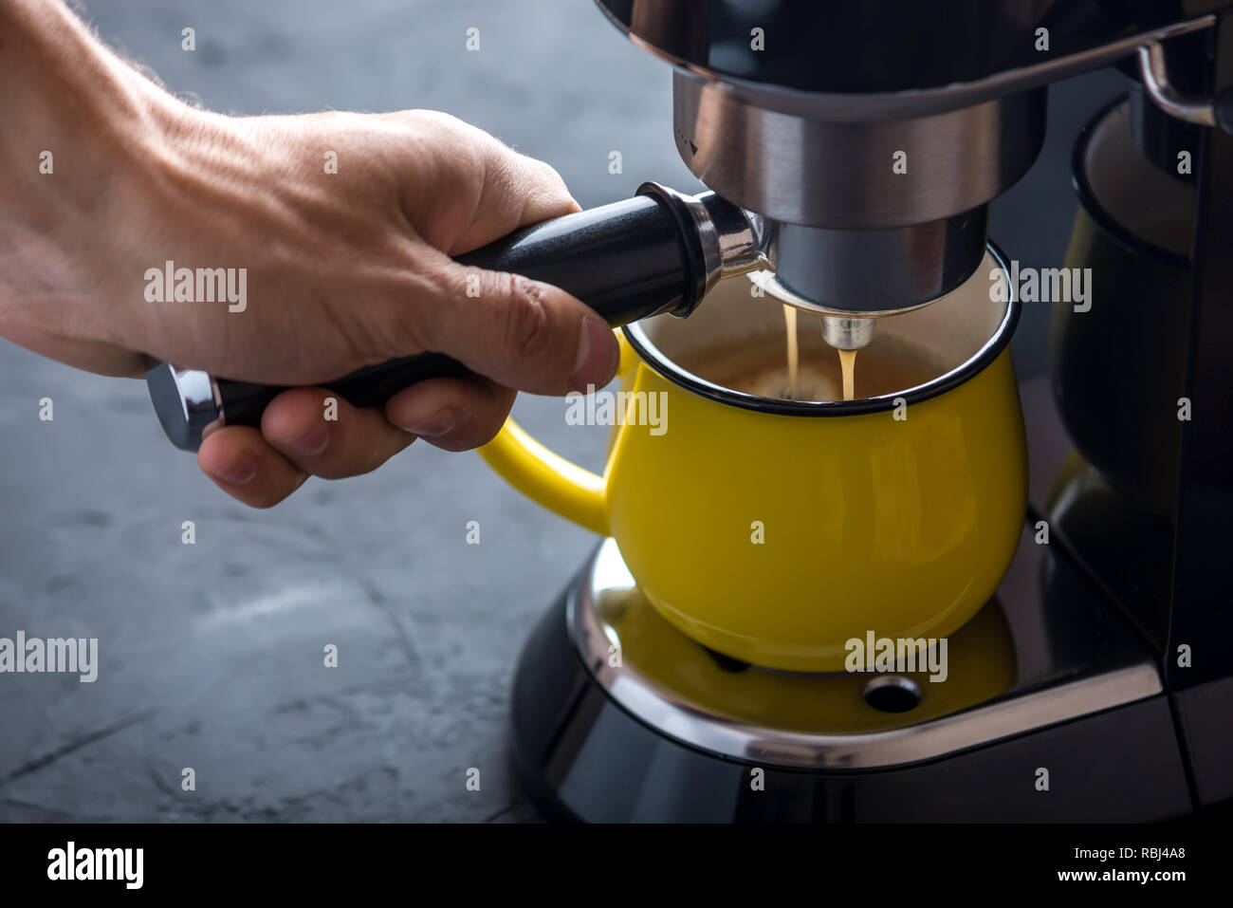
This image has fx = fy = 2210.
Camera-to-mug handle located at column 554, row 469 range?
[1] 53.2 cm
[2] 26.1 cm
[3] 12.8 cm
[1]
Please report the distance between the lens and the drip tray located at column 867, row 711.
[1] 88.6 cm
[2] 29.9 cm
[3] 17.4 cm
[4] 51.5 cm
[4]
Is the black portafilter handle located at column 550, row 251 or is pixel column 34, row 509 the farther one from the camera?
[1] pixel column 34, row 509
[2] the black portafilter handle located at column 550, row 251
[1]
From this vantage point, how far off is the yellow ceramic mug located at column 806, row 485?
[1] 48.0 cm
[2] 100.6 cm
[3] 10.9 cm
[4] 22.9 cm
[1]
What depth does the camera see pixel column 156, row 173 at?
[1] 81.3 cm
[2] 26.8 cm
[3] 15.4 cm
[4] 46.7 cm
[4]
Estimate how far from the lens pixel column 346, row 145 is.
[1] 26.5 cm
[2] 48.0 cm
[2]
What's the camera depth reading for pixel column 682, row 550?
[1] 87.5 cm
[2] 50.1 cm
[2]
